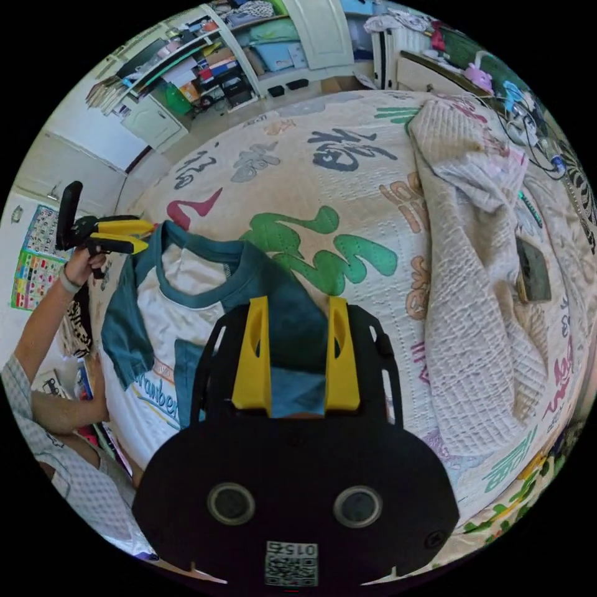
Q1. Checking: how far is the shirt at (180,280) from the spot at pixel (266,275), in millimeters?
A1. Approximately 127 mm.

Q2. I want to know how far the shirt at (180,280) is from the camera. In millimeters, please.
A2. Approximately 201 mm.

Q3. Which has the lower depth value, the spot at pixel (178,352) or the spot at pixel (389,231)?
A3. The spot at pixel (389,231).

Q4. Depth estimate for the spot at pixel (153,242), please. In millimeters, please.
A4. Approximately 235 mm.

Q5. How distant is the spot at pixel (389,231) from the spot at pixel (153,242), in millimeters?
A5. Approximately 355 mm.

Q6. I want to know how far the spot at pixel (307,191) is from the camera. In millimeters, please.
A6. Approximately 189 mm.

